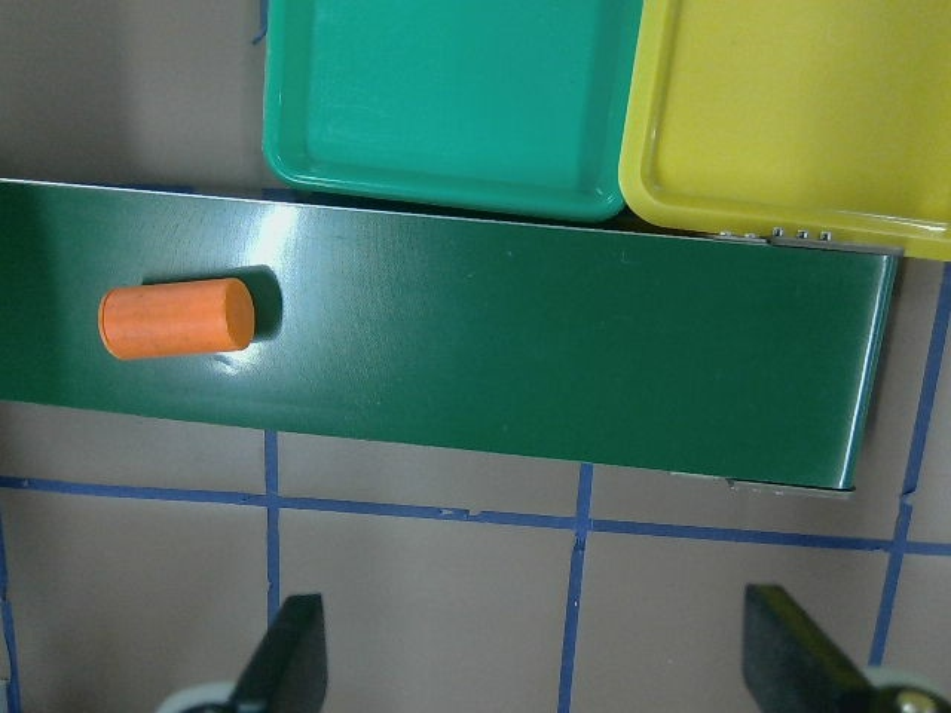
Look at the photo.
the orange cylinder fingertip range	338 mm
